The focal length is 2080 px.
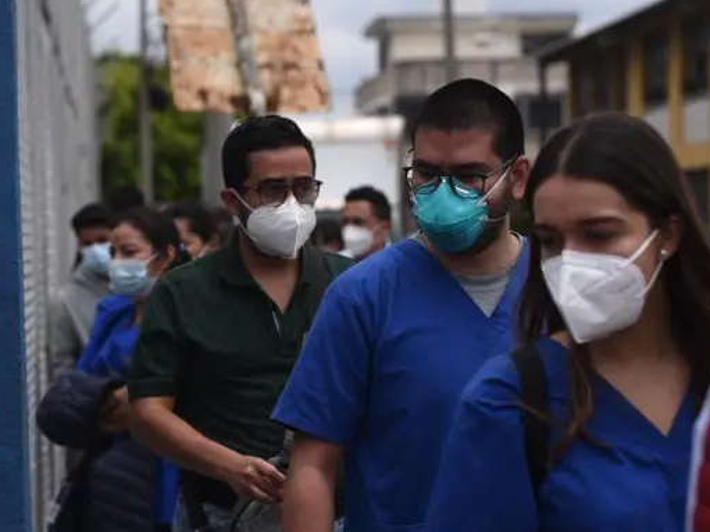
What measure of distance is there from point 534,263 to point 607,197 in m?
0.20

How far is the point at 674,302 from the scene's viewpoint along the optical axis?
11.3 feet

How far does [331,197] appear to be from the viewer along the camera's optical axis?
122 ft

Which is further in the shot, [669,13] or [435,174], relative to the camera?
[669,13]

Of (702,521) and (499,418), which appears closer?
(702,521)

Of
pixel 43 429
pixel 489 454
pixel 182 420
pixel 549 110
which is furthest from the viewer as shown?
pixel 549 110

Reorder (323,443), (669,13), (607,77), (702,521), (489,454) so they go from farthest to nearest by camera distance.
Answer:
1. (607,77)
2. (669,13)
3. (323,443)
4. (489,454)
5. (702,521)

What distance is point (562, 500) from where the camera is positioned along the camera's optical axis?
126 inches

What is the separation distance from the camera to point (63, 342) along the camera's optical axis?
1018 centimetres

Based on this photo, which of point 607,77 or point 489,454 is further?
point 607,77

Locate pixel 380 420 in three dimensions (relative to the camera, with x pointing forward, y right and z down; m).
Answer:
(4.45, 0.05, 0.33)

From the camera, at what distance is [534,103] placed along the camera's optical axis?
70.1m

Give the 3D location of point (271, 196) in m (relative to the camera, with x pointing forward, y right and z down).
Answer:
(5.68, -0.23, -0.19)

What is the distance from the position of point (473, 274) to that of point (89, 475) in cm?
315

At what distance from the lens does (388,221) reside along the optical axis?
1340 cm

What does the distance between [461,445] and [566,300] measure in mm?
278

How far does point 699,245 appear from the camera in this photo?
135 inches

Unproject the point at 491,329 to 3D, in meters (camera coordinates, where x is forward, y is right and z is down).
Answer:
(4.47, 0.29, 0.14)

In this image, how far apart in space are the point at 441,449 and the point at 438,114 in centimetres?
83

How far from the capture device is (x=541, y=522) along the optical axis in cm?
323

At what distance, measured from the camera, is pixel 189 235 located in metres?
11.0

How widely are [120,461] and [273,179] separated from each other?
6.61ft

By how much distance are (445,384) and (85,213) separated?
714 cm
